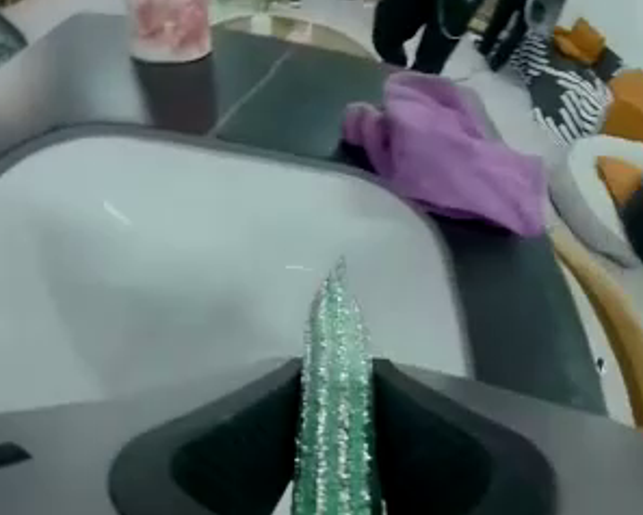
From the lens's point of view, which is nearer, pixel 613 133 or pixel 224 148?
pixel 224 148

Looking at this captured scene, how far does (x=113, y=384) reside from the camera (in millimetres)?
135

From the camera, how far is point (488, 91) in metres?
2.174

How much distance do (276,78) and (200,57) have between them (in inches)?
2.84

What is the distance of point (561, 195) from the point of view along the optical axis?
1.460 meters

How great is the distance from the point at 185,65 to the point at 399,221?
0.222 meters

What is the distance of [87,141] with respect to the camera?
0.191 metres

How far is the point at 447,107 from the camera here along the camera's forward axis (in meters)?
0.204

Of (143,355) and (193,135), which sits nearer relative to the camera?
(143,355)

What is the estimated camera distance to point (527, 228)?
7.50 inches

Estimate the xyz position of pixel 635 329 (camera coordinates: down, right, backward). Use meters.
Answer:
(0.105, 0.378, -0.303)

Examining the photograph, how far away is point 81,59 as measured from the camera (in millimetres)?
224

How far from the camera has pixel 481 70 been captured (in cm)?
236.5

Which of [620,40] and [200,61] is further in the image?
[620,40]

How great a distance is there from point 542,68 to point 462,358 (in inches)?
127.48

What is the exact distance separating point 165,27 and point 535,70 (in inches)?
128.66

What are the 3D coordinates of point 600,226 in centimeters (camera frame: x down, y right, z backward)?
(-10.5, 134.1, -126.4)

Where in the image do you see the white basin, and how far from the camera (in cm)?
[152,260], 16.7 cm
